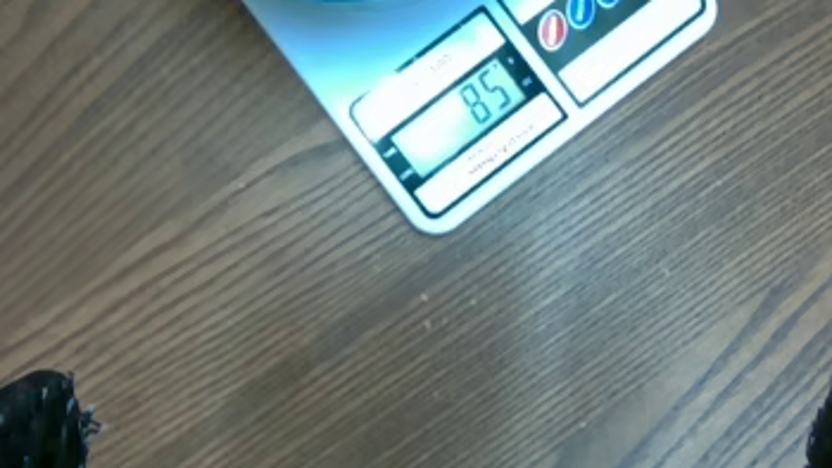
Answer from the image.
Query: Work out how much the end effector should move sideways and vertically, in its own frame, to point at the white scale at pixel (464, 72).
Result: right 0.2 centimetres, then down 3.6 centimetres
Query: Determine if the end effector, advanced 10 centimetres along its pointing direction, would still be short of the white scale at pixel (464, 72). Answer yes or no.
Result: yes
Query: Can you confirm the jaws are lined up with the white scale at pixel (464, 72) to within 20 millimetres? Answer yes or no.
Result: no
